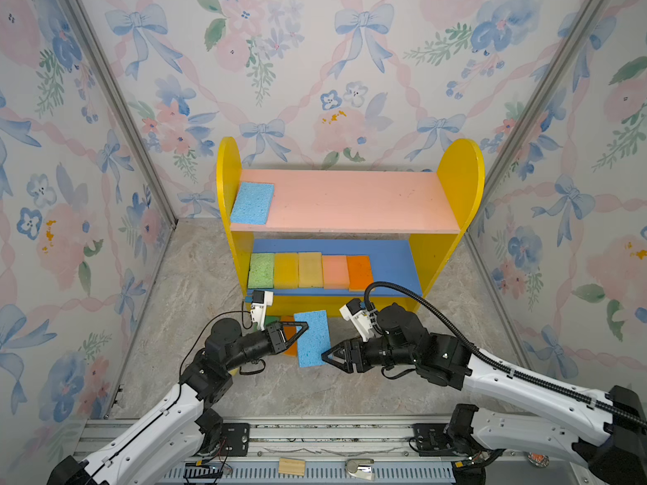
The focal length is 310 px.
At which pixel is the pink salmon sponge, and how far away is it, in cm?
(335, 276), 85.9 cm
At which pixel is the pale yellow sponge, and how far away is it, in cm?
(310, 264), 89.2 cm
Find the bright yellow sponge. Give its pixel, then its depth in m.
(286, 274), 0.873 m
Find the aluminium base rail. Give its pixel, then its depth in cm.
(394, 450), 74.4 cm
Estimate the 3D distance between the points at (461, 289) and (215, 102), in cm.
98.1
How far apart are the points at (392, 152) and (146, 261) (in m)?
0.93
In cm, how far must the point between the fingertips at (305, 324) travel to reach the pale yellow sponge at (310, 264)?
21.7
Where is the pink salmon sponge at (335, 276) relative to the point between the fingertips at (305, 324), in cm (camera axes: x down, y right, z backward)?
-10.2, 8.5, -13.5
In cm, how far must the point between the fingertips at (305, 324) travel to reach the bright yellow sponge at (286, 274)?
19.1
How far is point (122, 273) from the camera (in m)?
0.93
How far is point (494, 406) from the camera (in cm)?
81.2
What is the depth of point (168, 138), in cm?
99.2
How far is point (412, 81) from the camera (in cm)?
87.3
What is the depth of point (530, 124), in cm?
92.2
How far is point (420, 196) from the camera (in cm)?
72.1
